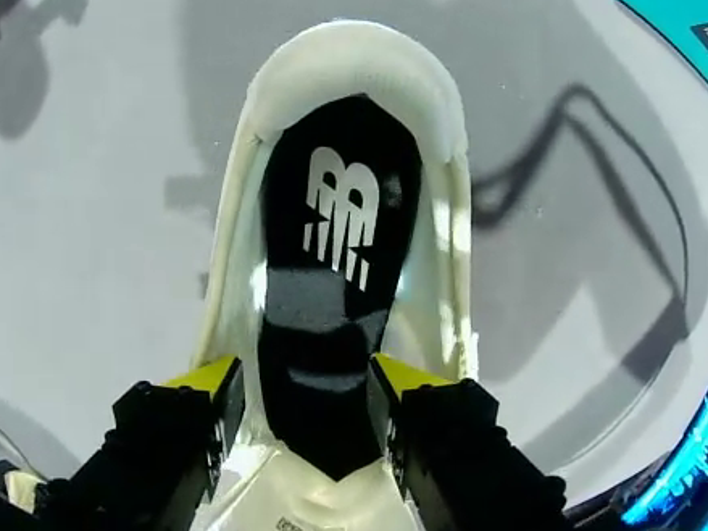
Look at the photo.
(1) Estimate the distance that separates pixel x=84, y=136 and the shoe located at x=226, y=268. No need to be exact. Answer in a sentence.
Solution: The distance is about 153 mm.
(2) What depth would a depth sensor at the camera report for the shoe located at x=226, y=268? No need to be exact. Tell me briefly.
Solution: Around 100 mm.
(3) Who is nearer to the camera, pixel x=449, y=29 or pixel x=145, y=372? Tell me briefly.
Solution: Pixel x=449, y=29, it seems.
(4) how far behind pixel x=145, y=86, depth-wise, is pixel x=502, y=363? No need to be exact. Answer in a sentence.
Solution: That's about 82 mm.
(5) How far does pixel x=86, y=223 lie from the point of view of this shot? No need to be exact. Answer in a sentence.
Solution: It's roughly 165 mm from the lens.
(6) Need depth of pixel x=523, y=199 from the camera. No need to be exact. Tell me briefly.
Solution: 193 mm from the camera.
(7) how far away is pixel x=84, y=136 from the camera in this shot
No need to be exact. Answer in a sentence.
Solution: That's 149 mm.
